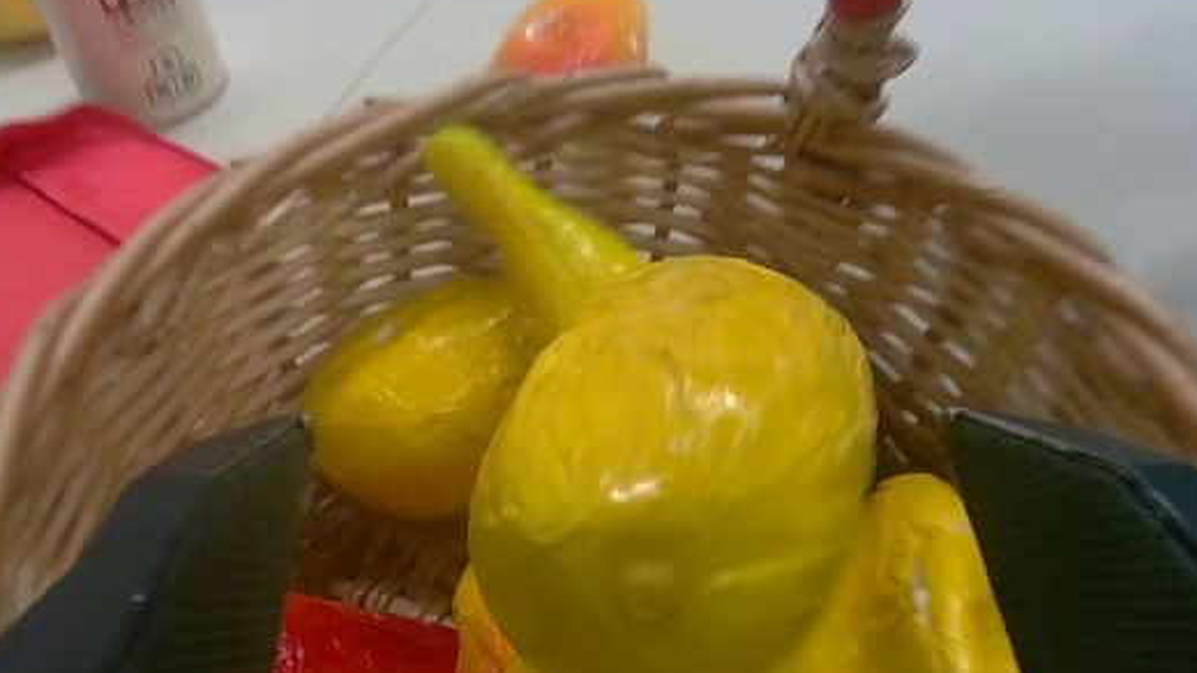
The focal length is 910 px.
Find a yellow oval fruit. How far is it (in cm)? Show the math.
Position in the image: (411, 395)
Edge pixels: (362, 504), (459, 279)
Apparent span = sqrt((459 - 362)^2 + (504 - 279)^2) = 245 px
Real span ≈ 5.8 cm
Depth = focal length * real span / apparent span = 910 * 5.8 / 245 = 21.5 cm
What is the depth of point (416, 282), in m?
0.21
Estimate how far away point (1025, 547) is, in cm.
8.6
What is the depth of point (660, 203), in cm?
20.5
